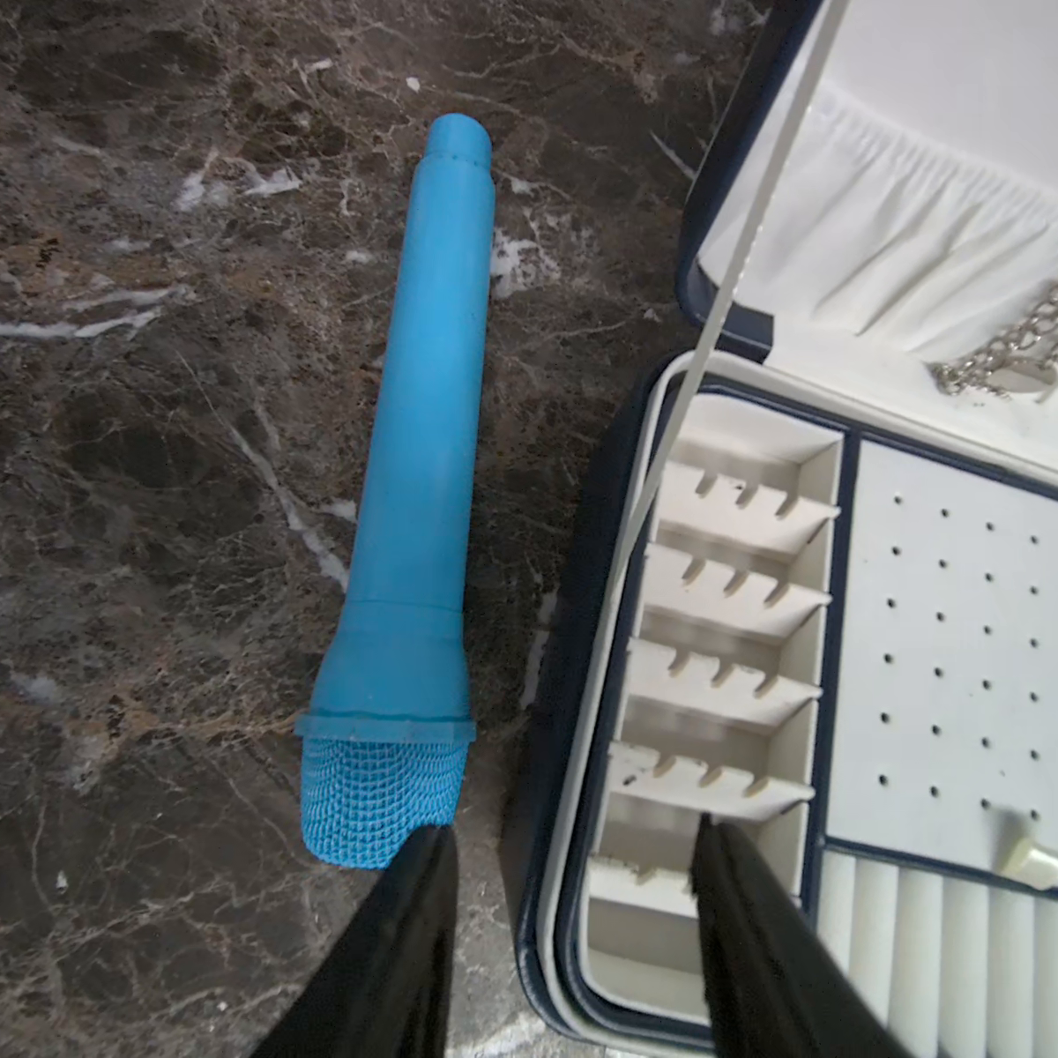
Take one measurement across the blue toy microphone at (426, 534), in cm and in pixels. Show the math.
Real size: about 19.4 cm
Edges: (355, 866), (492, 231)
Size in the image = sqrt((492 - 355)^2 + (866 - 231)^2) = 650 px
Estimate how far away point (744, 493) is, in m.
0.16
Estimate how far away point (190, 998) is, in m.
0.17
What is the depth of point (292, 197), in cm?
22.8
